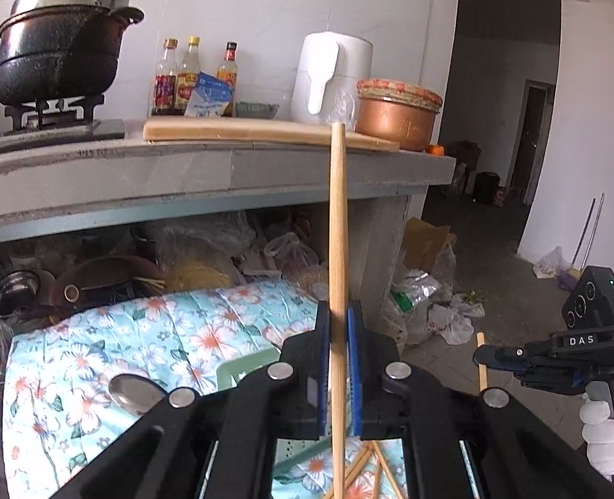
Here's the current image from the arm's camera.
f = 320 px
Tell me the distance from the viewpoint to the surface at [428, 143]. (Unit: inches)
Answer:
27.3 inches.
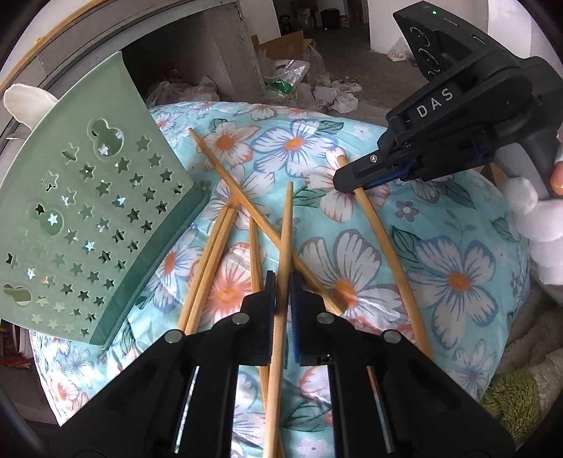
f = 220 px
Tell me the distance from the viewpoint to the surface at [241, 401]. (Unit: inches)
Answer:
3.6 inches.
